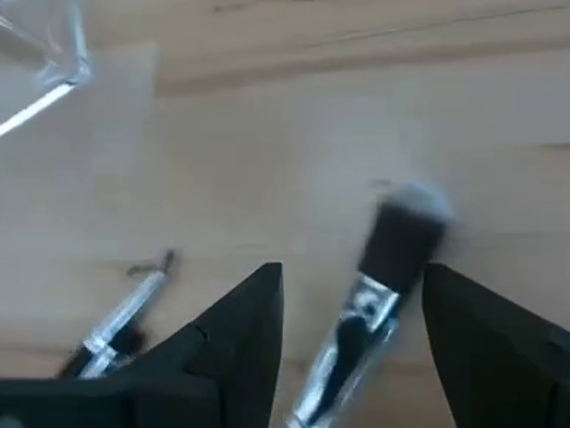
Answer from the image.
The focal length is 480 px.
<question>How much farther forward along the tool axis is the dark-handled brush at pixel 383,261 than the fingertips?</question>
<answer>0.013 m</answer>
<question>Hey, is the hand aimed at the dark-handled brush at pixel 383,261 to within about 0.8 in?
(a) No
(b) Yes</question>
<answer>b</answer>
